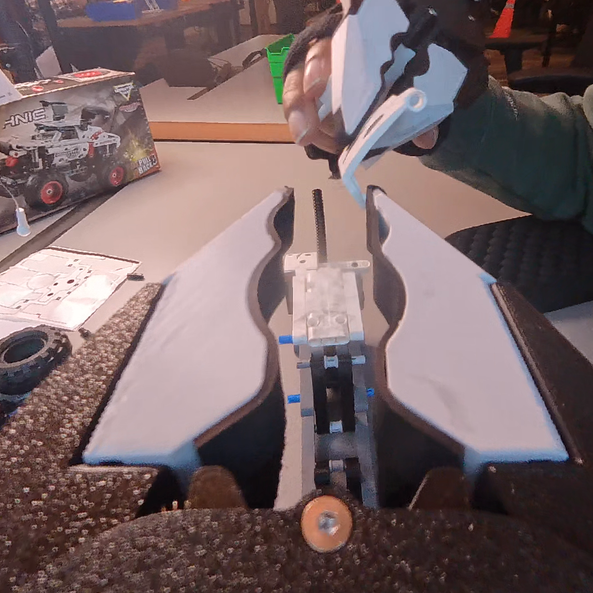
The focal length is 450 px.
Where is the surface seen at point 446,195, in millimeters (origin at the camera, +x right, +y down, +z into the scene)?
(197, -135, 547)

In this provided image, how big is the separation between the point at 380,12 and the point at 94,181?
1.718 ft

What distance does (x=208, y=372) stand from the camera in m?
0.080

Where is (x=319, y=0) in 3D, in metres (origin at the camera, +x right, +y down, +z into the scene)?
(0.235, -2.900, 3.978)

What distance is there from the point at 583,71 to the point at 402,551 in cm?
114.9

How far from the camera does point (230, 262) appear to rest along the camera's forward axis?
0.338 feet

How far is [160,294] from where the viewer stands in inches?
3.78

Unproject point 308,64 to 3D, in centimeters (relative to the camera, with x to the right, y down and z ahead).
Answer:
(0.6, -11.0, 19.6)

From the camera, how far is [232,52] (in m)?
1.325

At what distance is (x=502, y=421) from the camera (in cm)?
6.8

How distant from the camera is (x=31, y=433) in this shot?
7.3cm

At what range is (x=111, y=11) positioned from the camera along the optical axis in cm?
275.0

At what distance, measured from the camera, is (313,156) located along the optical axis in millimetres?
282

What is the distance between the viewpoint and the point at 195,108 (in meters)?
0.835
